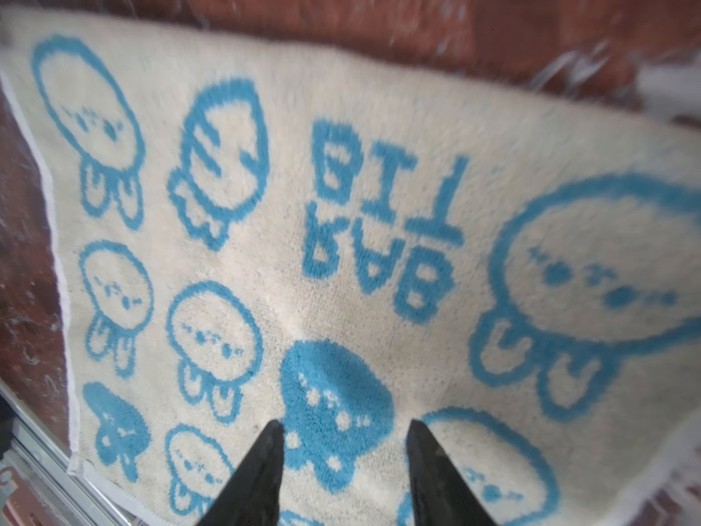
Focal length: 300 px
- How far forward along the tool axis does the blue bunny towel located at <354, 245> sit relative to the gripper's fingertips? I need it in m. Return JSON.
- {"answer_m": 0.031}
